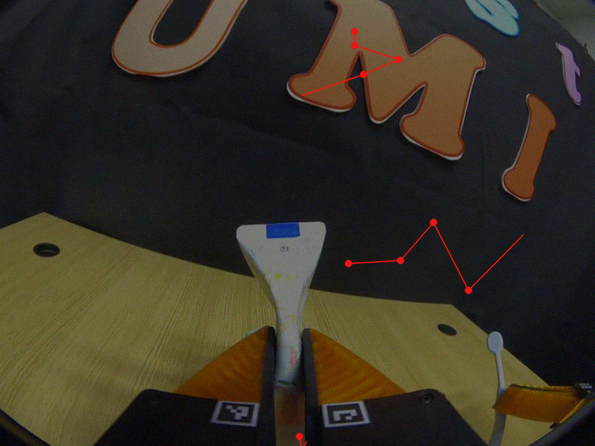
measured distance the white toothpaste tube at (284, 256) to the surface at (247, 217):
38.4 centimetres
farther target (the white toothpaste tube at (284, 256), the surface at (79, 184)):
the surface at (79, 184)
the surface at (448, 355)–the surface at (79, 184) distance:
88.7 centimetres
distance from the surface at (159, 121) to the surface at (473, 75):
65.4 centimetres
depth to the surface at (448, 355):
41.2 centimetres
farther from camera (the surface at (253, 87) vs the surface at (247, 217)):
the surface at (247, 217)
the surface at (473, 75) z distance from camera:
39.6 centimetres
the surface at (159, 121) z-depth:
41.6 centimetres
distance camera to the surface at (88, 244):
43.3 centimetres
